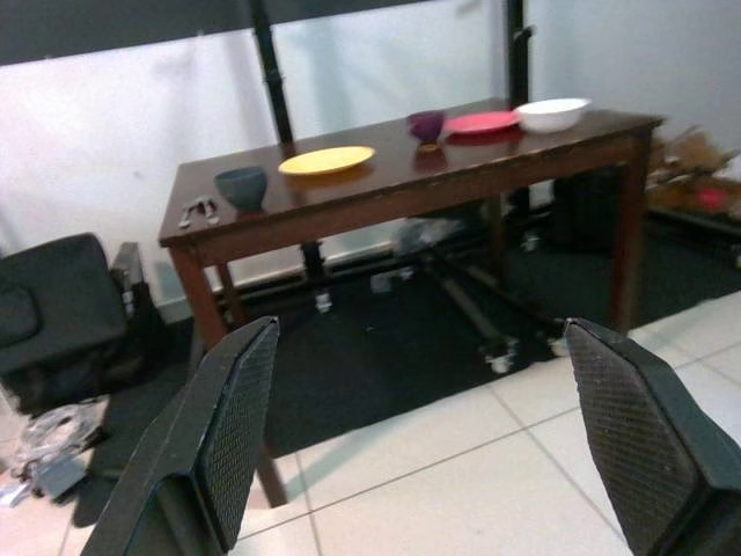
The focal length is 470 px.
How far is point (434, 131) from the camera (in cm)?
101.6
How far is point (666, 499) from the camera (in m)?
0.074
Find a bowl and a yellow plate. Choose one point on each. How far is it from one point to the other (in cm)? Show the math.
Bowl: at (547, 116), depth ≈ 95.1 cm
Yellow plate: at (325, 161), depth ≈ 99.0 cm
Offset in the image plane ≈ 45.7 cm
Depth offset = 99.0 − 95.1 = 3.9 cm
Total distance = √(offset in the image plane² + depth offset²) = √(45.7² + 3.9²) = 45.9 cm
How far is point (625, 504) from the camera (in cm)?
8.7
